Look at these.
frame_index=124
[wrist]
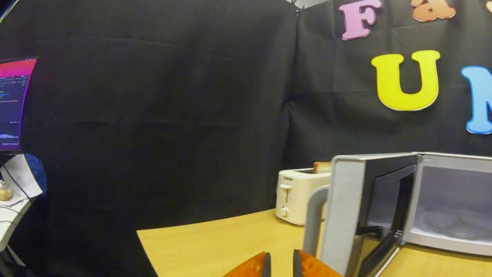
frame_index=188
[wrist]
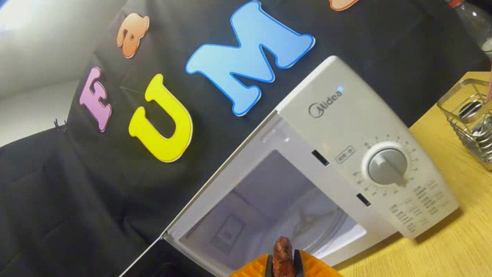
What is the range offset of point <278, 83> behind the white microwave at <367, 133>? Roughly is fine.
47 cm
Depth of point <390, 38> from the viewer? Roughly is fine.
48 cm
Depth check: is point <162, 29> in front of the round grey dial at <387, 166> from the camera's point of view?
nope
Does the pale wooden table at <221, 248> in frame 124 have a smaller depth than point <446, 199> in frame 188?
nope
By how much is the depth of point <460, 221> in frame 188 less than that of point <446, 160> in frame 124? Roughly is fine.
17 cm
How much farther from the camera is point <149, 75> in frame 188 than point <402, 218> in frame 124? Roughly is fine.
47 cm
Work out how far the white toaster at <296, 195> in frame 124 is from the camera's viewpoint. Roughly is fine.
58 cm
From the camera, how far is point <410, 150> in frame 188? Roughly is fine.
16 cm
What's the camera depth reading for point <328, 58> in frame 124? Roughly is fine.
109 cm
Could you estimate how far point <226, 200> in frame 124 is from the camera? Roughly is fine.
101 cm
